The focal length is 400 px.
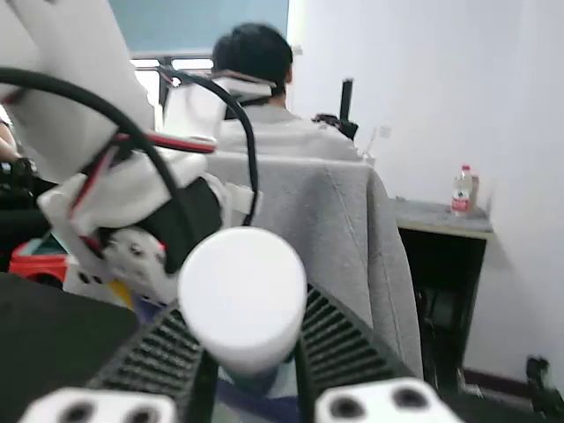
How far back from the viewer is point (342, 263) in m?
0.567

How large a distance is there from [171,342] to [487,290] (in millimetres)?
1746

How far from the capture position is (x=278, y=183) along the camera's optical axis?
589 millimetres

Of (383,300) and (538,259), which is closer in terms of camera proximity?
(383,300)

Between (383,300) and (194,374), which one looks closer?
(194,374)

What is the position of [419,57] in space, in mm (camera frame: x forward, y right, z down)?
(1768, 580, -684)

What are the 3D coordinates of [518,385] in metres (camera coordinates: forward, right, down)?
(1.554, 0.897, 0.679)

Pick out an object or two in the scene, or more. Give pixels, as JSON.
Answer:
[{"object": "white stick", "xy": [241, 294]}]

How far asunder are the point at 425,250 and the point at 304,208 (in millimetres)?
1253

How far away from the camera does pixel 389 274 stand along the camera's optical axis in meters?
0.577

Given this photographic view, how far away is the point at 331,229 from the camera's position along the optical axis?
57.0cm

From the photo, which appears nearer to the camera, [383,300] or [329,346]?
[329,346]

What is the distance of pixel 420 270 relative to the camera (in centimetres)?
170.8

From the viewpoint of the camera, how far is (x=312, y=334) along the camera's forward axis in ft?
0.330

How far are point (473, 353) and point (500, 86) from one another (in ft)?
3.654

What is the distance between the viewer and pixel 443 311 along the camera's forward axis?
1689 millimetres

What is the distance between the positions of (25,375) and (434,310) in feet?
5.256

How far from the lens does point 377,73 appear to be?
6.047ft
